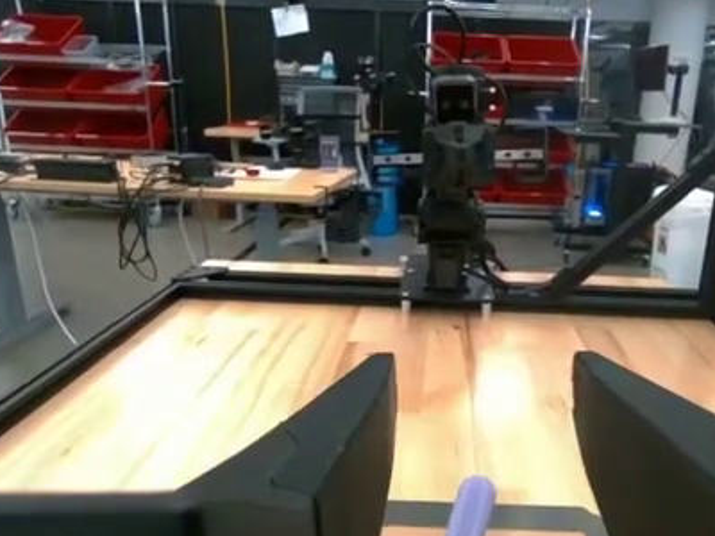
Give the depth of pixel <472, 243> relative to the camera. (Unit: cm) Estimated at 76.2 cm.
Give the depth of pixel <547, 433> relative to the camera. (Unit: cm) Estimated at 48.6 cm.
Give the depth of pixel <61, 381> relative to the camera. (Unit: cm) Estimated at 59.4 cm.
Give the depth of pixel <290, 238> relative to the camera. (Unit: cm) Estimated at 345.1 cm.
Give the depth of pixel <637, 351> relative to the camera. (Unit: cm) Estimated at 64.3 cm.
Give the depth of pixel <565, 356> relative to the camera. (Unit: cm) Estimated at 63.1 cm.
